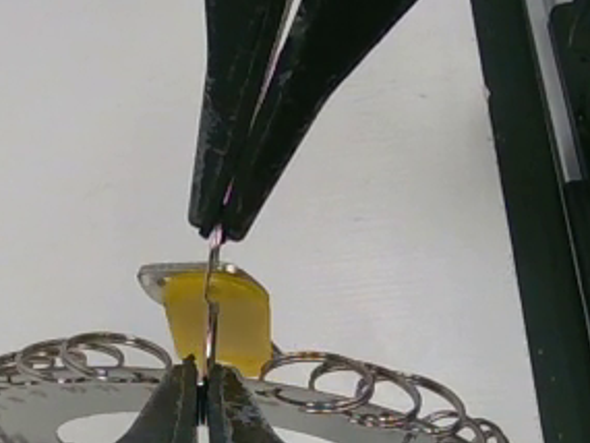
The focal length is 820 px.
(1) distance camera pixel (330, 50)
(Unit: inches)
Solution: 5
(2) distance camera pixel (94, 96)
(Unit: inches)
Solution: 24
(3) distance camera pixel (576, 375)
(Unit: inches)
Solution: 18
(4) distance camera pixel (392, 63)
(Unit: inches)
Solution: 23
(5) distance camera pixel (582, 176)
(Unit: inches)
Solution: 20
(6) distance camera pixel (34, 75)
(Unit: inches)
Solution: 25
